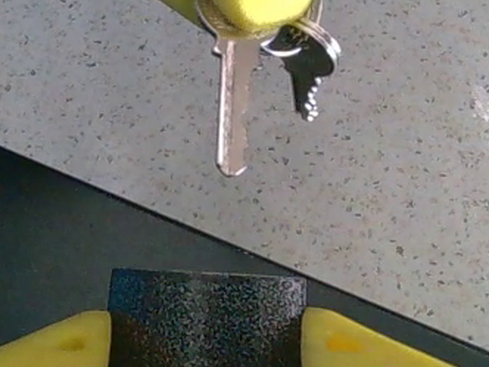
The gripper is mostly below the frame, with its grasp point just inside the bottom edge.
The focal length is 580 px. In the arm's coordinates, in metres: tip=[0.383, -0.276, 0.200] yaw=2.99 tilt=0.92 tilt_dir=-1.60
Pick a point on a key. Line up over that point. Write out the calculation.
Key: at (234, 105)
Where the gripper would land: (203, 349)
Gap right in the image ≈ 0.008 m
Gap up in the image ≈ 0.036 m
Image right, in the arm's axes = (cos(yaw), sin(yaw)) = (cos(2.99), sin(2.99)) = (-0.989, 0.151)
Image up, in the arm's axes = (-sin(yaw), cos(yaw)) = (-0.151, -0.989)
Move = gap right × image right + gap up × image up = 0.008 × (-0.989, 0.151) + 0.036 × (-0.151, -0.989) = (-0.013, -0.034) m
Goal = tip + move = (0.383, -0.276) + (-0.013, -0.034) = (0.370, -0.310) m
Distance to move = √((-0.013)² + (-0.034)²) = 0.036 m
Lined up before moving (within 0.02 m)? 0.036 ≥ 0.02, so no
